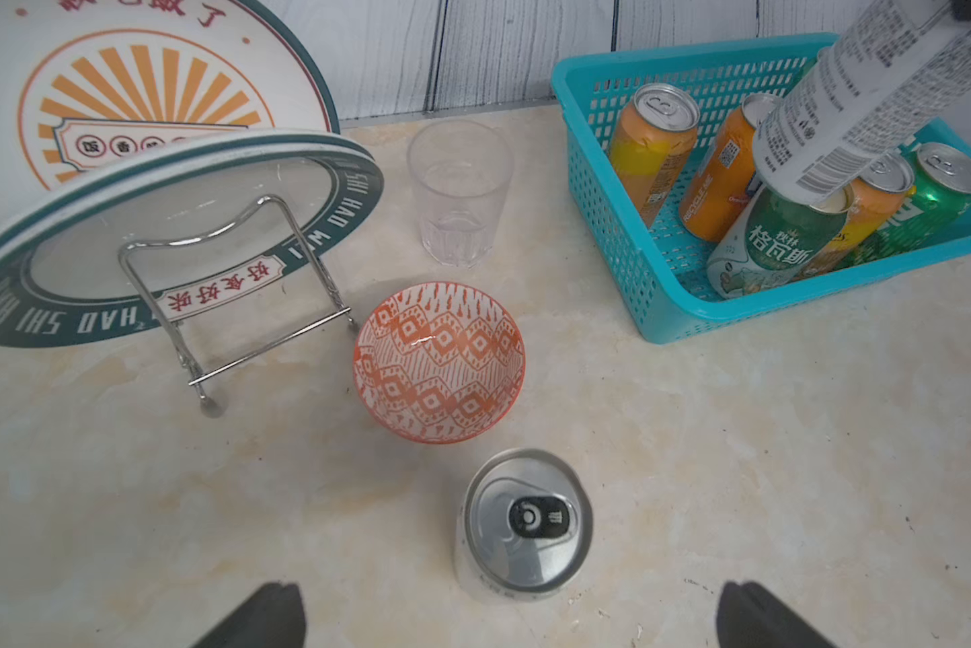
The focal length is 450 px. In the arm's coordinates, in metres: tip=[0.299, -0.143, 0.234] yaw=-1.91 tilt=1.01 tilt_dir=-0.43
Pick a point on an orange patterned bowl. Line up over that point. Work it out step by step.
Orange patterned bowl: at (438, 363)
Spot straight below the gripper: (453, 615)
Error right in the picture ≈ -0.017 m
Error up in the picture ≈ 0.157 m
Picture right, in the arm's axes = (cos(yaw), sin(yaw)) = (cos(-1.91), sin(-1.91)) = (-0.333, -0.943)
Picture up, in the arm's axes = (-sin(yaw), cos(yaw)) = (0.943, -0.333)
Move = error right × picture right + error up × picture up = -0.017 × (-0.333, -0.943) + 0.157 × (0.943, -0.333) = (0.154, -0.036) m
Goal = tip + move = (0.299, -0.143) + (0.154, -0.036) = (0.453, -0.179) m
Distance to move = √(0.154² + (-0.036)²) = 0.158 m
Lined up to begin with (within 0.02 m)? 0.158 ≥ 0.02, so no
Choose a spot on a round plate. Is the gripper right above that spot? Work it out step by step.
Round plate: at (71, 55)
Spot straight below the gripper: (453, 615)
Error right in the picture ≈ -0.196 m
Error up in the picture ≈ 0.213 m
Picture right, in the arm's axes = (cos(yaw), sin(yaw)) = (cos(-1.91), sin(-1.91)) = (-0.333, -0.943)
Picture up, in the arm's axes = (-sin(yaw), cos(yaw)) = (0.943, -0.333)
Move = error right × picture right + error up × picture up = -0.196 × (-0.333, -0.943) + 0.213 × (0.943, -0.333) = (0.266, 0.114) m
Goal = tip + move = (0.299, -0.143) + (0.266, 0.114) = (0.565, -0.029) m
Distance to move = √(0.266² + 0.114²) = 0.289 m
Lined up (within 0.02 m)? 0.289 ≥ 0.02, so no
